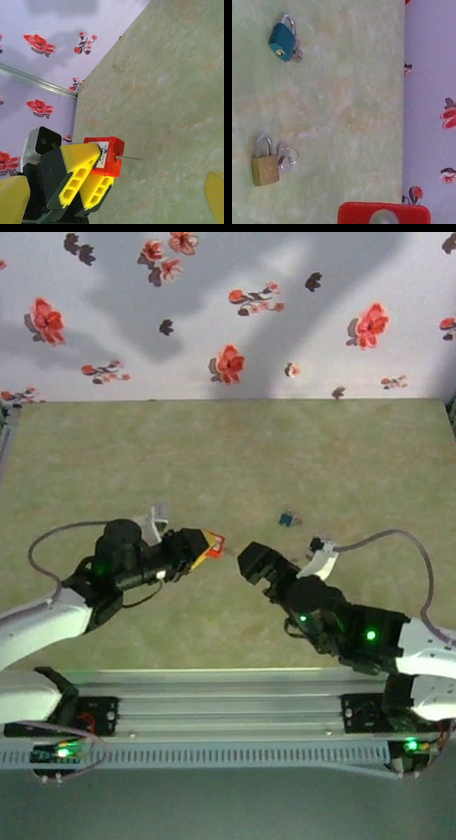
true distance the brass padlock at pixel (265, 168) to the spot at pixel (360, 138) ... 23 cm.
true distance the spot at pixel (371, 138) to the teal padlock at pixel (282, 40) ... 27 cm.
true distance the spot at pixel (305, 73) to the spot at pixel (307, 220) ... 16 cm.
true distance the spot at pixel (298, 11) to the spot at pixel (422, 67) ... 47 cm.
lens-to-teal padlock at pixel (282, 40) distance ... 31 cm.
the spot at pixel (298, 11) range from camera ... 35 cm.
less depth (the spot at pixel (360, 138) vs the spot at pixel (422, 67)) ... The spot at pixel (360, 138).
farther one between the spot at pixel (371, 138) and the brass padlock at pixel (265, 168) ... The spot at pixel (371, 138).
